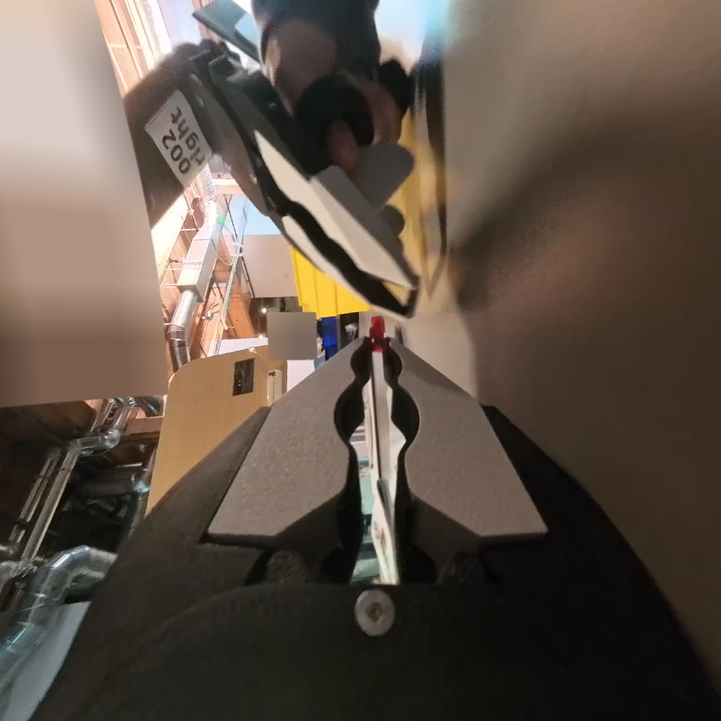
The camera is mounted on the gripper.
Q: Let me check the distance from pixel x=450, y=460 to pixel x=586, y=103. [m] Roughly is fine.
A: 0.08 m
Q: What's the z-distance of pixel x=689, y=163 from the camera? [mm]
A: 48 mm
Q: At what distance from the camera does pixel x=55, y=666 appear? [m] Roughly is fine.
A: 2.13 m
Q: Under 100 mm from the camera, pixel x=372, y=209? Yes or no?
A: No
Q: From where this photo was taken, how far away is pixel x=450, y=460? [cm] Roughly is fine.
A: 8 cm
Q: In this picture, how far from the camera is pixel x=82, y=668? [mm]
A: 48 mm
